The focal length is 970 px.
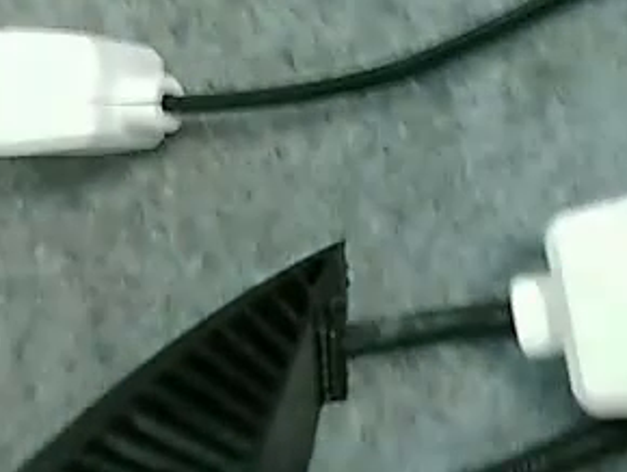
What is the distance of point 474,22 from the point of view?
155 millimetres

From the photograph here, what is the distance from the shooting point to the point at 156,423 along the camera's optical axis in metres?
0.10

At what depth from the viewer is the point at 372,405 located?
16.9 centimetres

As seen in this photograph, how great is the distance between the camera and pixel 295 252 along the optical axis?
0.17 meters

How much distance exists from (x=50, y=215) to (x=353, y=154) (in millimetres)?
65

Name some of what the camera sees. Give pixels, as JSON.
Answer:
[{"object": "white cable-end block", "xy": [1, 94]}]

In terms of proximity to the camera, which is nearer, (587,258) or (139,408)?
(139,408)

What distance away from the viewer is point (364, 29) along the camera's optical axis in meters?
0.16

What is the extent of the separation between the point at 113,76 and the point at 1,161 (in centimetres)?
4.8

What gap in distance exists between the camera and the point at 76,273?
0.19m

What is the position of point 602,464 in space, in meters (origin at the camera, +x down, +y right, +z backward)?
(0.035, 0.045, -0.153)

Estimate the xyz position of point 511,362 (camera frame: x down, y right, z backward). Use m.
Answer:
(0.020, 0.032, -0.158)

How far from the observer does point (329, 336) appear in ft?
0.40

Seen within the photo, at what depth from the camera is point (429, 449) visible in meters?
0.17

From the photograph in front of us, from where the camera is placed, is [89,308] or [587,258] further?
[89,308]

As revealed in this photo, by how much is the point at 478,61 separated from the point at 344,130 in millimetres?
26

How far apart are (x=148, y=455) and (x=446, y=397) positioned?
0.08m

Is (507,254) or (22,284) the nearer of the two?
(507,254)
